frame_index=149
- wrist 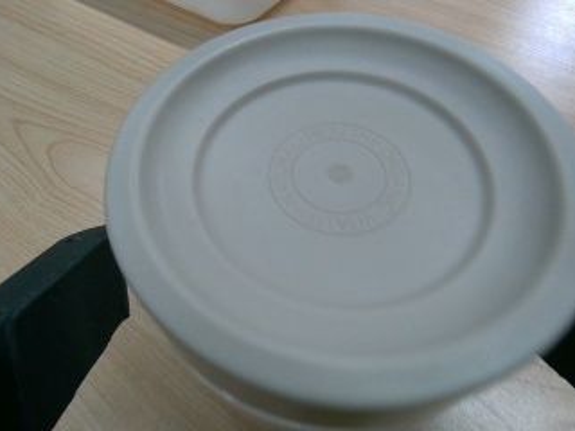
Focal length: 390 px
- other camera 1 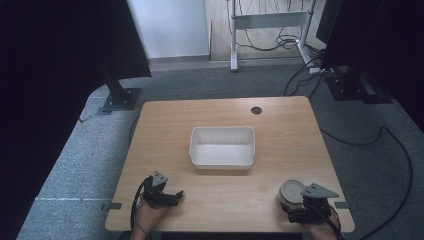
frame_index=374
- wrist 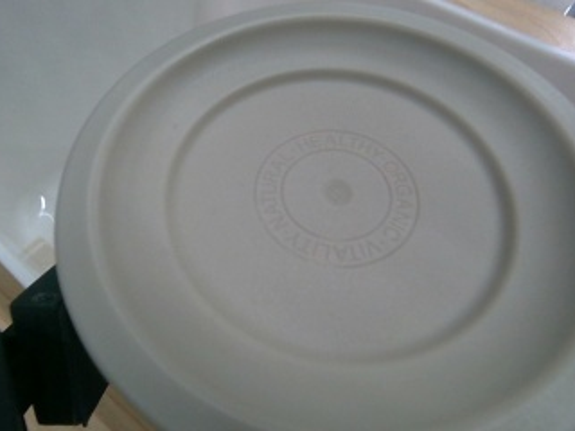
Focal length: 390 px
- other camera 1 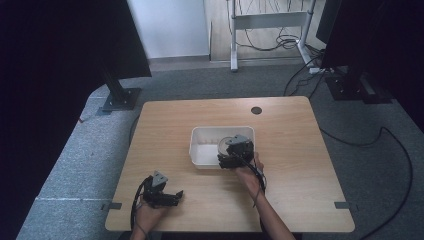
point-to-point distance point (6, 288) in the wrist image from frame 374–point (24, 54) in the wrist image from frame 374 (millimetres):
93
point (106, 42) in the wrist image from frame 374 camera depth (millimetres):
167
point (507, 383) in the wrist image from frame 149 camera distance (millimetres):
126
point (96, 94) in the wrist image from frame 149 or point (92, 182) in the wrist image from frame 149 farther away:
point (96, 94) in the wrist image from frame 149
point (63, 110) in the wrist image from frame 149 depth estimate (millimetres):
196
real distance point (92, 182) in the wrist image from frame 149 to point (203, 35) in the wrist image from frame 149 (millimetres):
114
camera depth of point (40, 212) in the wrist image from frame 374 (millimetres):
172
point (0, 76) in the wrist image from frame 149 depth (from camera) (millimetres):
211
